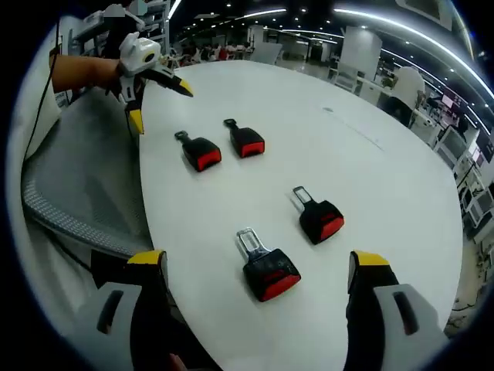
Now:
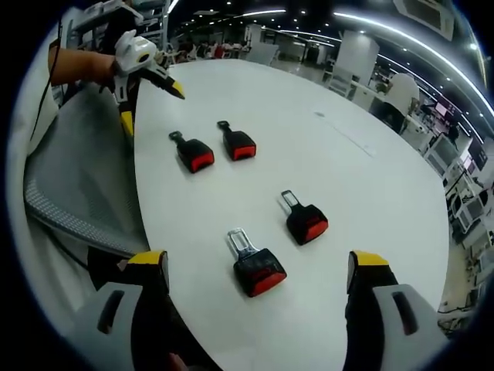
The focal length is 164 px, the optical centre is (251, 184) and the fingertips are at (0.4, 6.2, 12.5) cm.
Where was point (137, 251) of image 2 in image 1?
[138, 252]
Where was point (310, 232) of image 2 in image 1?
[325, 230]
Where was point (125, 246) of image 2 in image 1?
[128, 248]
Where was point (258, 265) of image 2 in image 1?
[270, 267]
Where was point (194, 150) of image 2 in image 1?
[200, 148]
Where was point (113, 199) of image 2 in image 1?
[119, 202]
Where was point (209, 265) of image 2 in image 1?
[217, 268]
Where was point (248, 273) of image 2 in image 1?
[259, 276]
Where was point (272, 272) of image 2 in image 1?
[285, 274]
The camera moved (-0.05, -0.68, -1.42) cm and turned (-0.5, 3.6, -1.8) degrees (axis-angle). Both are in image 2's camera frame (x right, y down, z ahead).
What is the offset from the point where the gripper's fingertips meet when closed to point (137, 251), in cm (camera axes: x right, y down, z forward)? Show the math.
In image 1: (138, 252)
Lens distortion: too large to triangulate
Depth ≈ 17.1 cm
Right of the camera ≈ -15.6 cm
Down from the camera ≈ 9.2 cm
Offset = (right, down, depth) - fingertips = (-15.6, 9.2, 17.1) - (0.4, 6.2, 12.5) = (-16.0, 3.0, 4.6) cm
Between the fingers? no
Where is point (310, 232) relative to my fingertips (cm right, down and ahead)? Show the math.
In image 1: (325, 230)
Lens distortion: small
Without the rotation = (325, 230) rotated by (0.5, -3.6, 1.8) degrees = (311, 229)
Shift in y = 229 - 232 = -3 px, too small to triangulate
Depth ≈ 21.4 cm
Right of the camera ≈ 8.4 cm
Down from the camera ≈ 6.7 cm
Offset = (right, down, depth) - fingertips = (8.4, 6.7, 21.4) - (0.4, 6.2, 12.5) = (8.0, 0.5, 8.9) cm
Between the fingers? no
